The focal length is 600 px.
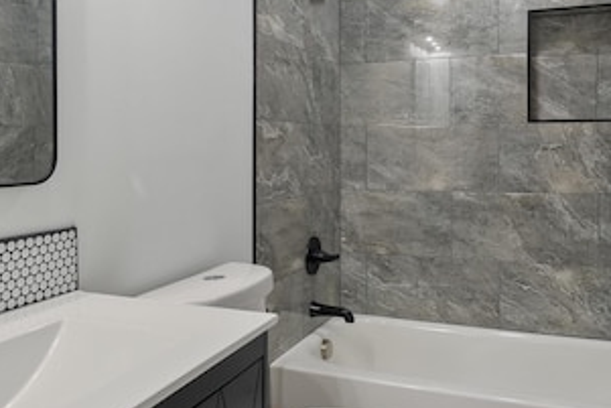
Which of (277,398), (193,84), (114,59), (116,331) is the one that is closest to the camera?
(116,331)

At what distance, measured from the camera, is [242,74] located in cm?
211

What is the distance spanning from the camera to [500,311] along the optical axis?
9.12 feet

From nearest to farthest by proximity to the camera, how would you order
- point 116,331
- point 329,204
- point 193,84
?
point 116,331 → point 193,84 → point 329,204

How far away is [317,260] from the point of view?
2683 millimetres

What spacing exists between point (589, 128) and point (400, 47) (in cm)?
93

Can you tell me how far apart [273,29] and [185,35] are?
1.88 ft

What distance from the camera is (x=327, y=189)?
2.87 m

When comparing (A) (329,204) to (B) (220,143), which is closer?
(B) (220,143)

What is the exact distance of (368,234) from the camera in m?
3.00

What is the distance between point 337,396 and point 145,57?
1.41 meters

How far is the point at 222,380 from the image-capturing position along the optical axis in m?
1.09

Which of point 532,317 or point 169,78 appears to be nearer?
point 169,78

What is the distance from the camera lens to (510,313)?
9.07ft

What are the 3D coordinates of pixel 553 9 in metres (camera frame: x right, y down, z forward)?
(1.10, -0.87, 2.58)

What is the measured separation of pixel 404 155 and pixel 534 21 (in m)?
0.85

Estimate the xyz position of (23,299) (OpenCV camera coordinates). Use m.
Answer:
(-0.59, 0.20, 1.30)

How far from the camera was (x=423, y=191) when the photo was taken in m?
2.89

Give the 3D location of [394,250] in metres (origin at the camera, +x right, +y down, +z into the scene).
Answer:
(0.44, 0.22, 2.96)

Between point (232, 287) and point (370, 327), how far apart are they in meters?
1.36

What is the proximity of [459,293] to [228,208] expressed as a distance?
133 cm

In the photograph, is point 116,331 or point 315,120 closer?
point 116,331

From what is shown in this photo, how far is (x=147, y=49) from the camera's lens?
5.36 ft
